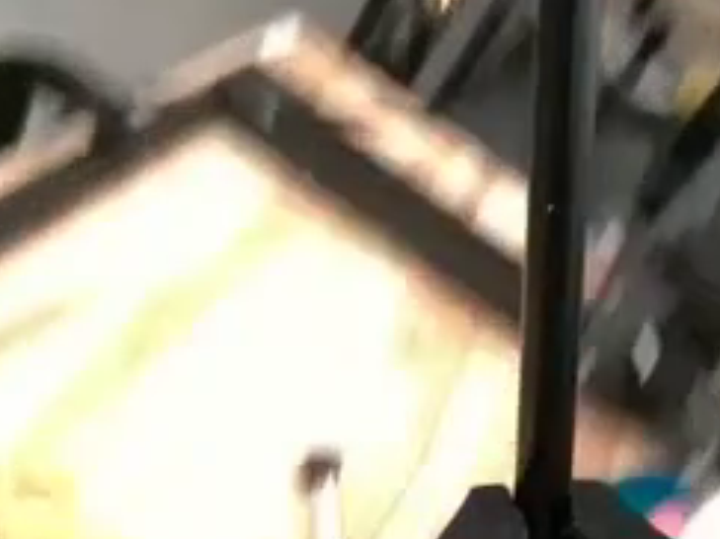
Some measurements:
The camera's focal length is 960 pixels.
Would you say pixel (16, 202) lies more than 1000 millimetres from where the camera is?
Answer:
No.
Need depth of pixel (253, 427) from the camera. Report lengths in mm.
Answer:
509
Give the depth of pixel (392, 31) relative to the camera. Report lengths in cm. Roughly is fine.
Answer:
257
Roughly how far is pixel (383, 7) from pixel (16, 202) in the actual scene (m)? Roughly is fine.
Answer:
2.14
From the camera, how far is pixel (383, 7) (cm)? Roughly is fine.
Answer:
256
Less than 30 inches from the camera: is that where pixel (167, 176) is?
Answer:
Yes.
